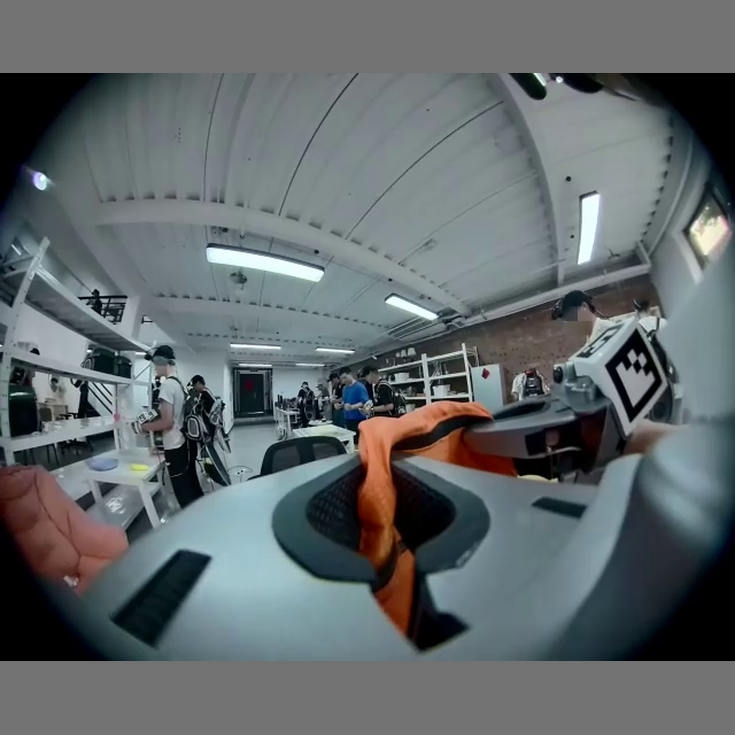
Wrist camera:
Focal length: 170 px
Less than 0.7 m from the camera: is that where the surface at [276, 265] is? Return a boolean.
false

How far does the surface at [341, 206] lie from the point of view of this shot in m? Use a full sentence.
The distance between the lens and the surface at [341, 206] is 1.27 m.

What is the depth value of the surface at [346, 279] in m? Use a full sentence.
By my estimate, the surface at [346, 279] is 2.43 m from the camera.

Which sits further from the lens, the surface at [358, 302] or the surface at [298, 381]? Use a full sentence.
Out of the surface at [298, 381] and the surface at [358, 302], the one further from the camera is the surface at [298, 381].

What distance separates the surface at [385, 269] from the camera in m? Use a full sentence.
The camera is separated from the surface at [385, 269] by 2.03 m.

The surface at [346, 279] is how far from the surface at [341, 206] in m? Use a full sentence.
Measured in 3D, the distance from the surface at [341, 206] to the surface at [346, 279] is 1.18 m.

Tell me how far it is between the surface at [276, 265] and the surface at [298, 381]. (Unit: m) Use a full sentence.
The vector from the surface at [276, 265] to the surface at [298, 381] has a length of 4.50 m.

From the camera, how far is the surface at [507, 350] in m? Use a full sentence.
Relative to the camera, the surface at [507, 350] sits at a depth of 2.98 m.

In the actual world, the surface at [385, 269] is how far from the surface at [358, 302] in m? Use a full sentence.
The real-world distance between the surface at [385, 269] and the surface at [358, 302] is approximately 1.21 m.

